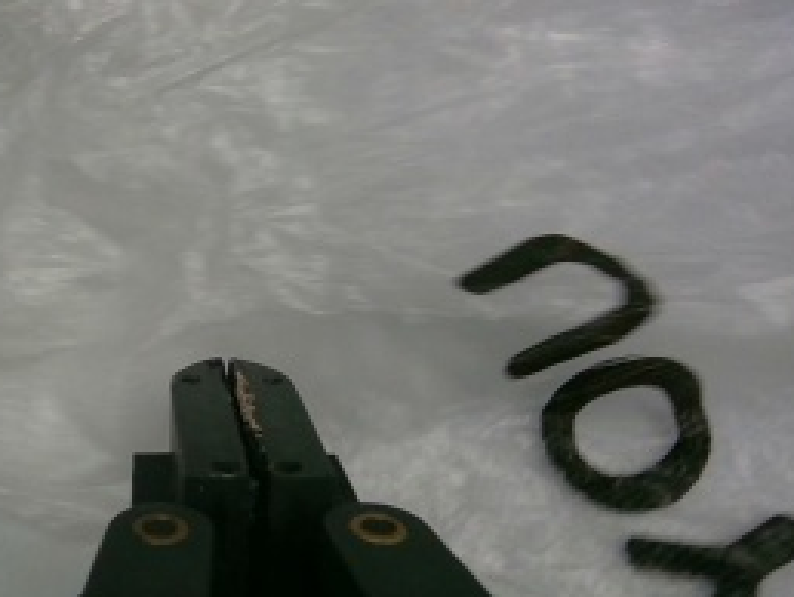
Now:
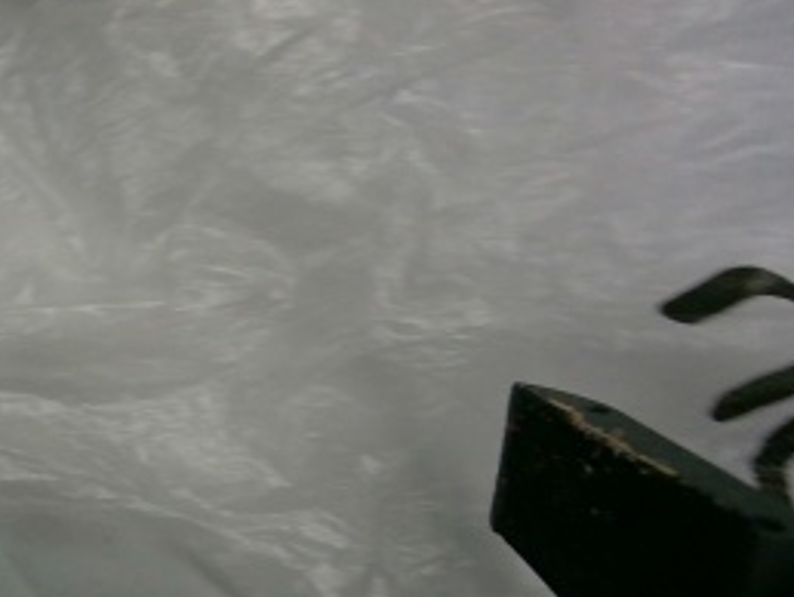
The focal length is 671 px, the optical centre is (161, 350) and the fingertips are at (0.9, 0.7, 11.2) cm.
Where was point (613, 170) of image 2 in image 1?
[423, 147]
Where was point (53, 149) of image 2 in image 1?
out of view
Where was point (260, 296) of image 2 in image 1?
[82, 282]
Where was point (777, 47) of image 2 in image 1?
[600, 17]
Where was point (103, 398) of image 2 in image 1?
out of view
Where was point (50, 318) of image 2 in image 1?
out of view
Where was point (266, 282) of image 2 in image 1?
[88, 268]
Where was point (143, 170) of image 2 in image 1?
out of view
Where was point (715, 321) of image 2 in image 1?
[511, 290]
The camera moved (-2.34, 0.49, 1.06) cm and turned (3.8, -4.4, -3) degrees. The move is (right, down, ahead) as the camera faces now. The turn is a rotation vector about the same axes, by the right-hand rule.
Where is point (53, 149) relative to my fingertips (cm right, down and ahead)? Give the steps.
Match in image 1: out of view, so can't triangulate
Depth by eye ≈ 14.4 cm
Right of the camera = (x − centre x) × depth / focal length = (53 − 161) × 14.4 / 671 = -2.3 cm
Down from the camera = (y − centre y) × depth / focal length = (149 − 350) × 14.4 / 671 = -4.3 cm
From the fingertips = (right, down, depth) − fingertips = (-2.3, -4.3, 14.4) − (0.9, 0.7, 11.2) = (-3.2, -5.0, 3.2) cm
Between the fingers? no
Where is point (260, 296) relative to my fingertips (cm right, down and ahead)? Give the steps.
Match in image 1: (82, 282)
Lens distortion: small
Without the rotation = (82, 282) rotated by (-3.8, 4.4, 3) degrees = (137, 324)
Parallax in x = 137 − 260 = -123 px
Pixels from centre = 137 − 161 = -24 px
Depth = (focal length × move right − pixels from centre × move ahead) / parallax = (671 × (-2.34) − (-24) × 1.06) / (-123) = (-1570.14 − (-25.44)) / (-123) = -1544.7 / (-123) = 12.6 cm
Right of the camera = (x − centre x) × depth / focal length = (260 − 161) × 12.6 / 671 = 1.9 cm
Down from the camera = (y − centre y) × depth / focal length = (296 − 350) × 12.6 / 671 = -1.0 cm
From the fingertips = (right, down, depth) − fingertips = (1.9, -1.0, 12.6) − (0.9, 0.7, 11.2) = (1.0, -1.7, 1.4) cm
Between the fingers? no
